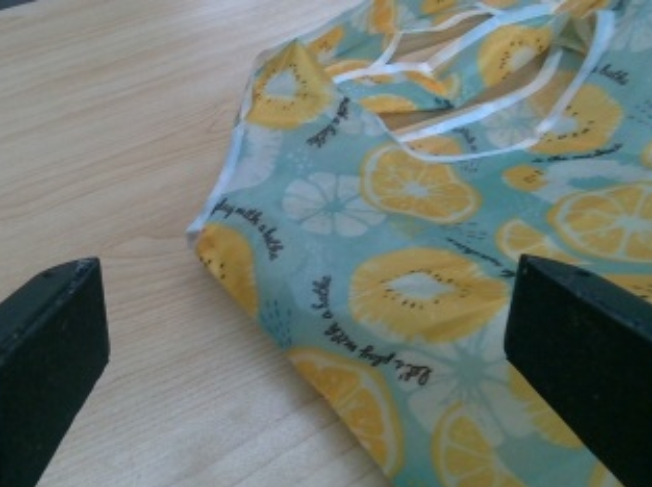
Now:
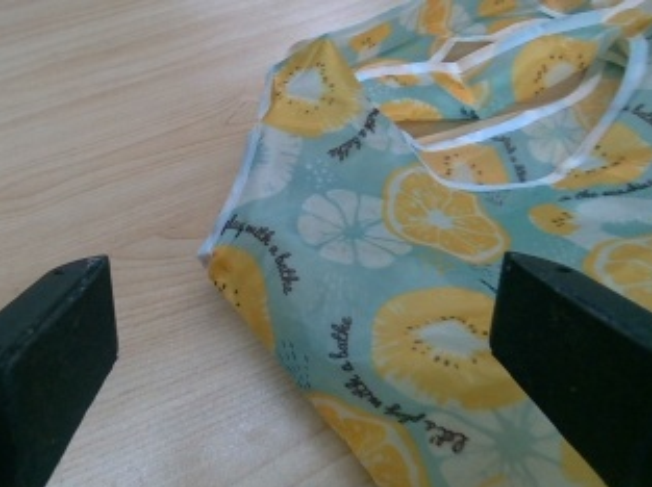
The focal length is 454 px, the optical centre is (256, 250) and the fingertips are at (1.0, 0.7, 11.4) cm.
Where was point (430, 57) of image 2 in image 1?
[382, 53]
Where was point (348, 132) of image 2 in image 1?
[323, 121]
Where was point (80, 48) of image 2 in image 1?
[70, 67]
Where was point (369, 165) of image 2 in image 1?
[346, 148]
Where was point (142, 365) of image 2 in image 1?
[132, 353]
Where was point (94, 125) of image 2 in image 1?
[85, 137]
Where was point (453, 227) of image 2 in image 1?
[428, 195]
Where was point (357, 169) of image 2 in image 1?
[334, 153]
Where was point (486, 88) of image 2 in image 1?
[457, 80]
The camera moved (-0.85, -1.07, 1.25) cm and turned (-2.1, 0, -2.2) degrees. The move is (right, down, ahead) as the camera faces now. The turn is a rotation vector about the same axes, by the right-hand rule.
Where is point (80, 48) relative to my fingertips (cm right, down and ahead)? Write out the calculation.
Match in image 1: (70, 67)
Lens distortion: small
Corrected for the turn = (70, 67) rotated by (2.1, 0, 2.2) degrees = (75, 40)
Disparity in y = 40 - 48 = -8 px, too small to triangulate
Estimated depth ≈ 26.9 cm
Right of the camera ≈ -10.6 cm
Down from the camera ≈ -12.1 cm
Offset = (right, down, depth) - fingertips = (-10.6, -12.1, 26.9) - (1.0, 0.7, 11.4) = (-11.6, -12.8, 15.5) cm
Between the fingers? no
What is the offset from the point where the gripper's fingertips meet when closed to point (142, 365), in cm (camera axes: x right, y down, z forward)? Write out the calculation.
Match in image 1: (132, 353)
Lens distortion: small
Corrected for the turn = (132, 353) rotated by (2.1, 0, 2.2) degrees = (129, 331)
Disparity in y = 331 - 365 = -34 px
Pixels from centre = 331 - 250 = 81 px
Depth = (focal length × move down - pixels from centre × move ahead) / disparity = (454 × (-1.07) - 81 × 1.25) / (-34) = (-485.78 - 101.25) / (-34) = -587.03 / (-34) = 17.3 cm
Right of the camera = (x - centre x) × depth / focal length = (142 - 256) × 17.3 / 454 = -4.3 cm
Down from the camera = (y - centre y) × depth / focal length = (365 - 250) × 17.3 / 454 = 4.4 cm
Offset = (right, down, depth) - fingertips = (-4.3, 4.4, 17.3) - (1.0, 0.7, 11.4) = (-5.3, 3.7, 5.9) cm
Between the fingers? no
